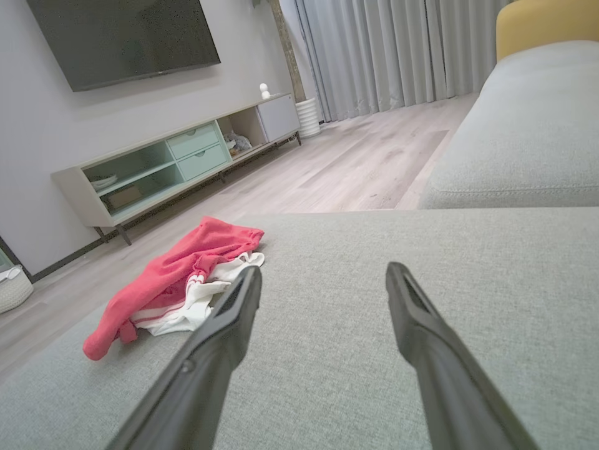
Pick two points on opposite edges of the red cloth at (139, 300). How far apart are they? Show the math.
Actual span ≈ 21.2 cm
Edge pixels: (85, 341), (238, 226)
Apparent span = √((238 - 85)² + (341 - 226)²) = 191 px
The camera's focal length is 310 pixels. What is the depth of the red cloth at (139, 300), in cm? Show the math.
Distance from the camera = focal length × actual span / apparent span = 310 × 21.2 / 191 = 34.4 cm
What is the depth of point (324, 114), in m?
3.929
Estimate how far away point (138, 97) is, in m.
2.111
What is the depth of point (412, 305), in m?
0.088
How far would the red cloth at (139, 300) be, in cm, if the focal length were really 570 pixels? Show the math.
Distance from the camera = focal length × actual span / apparent span = 570 × 21.2 / 191 = 63.3 cm
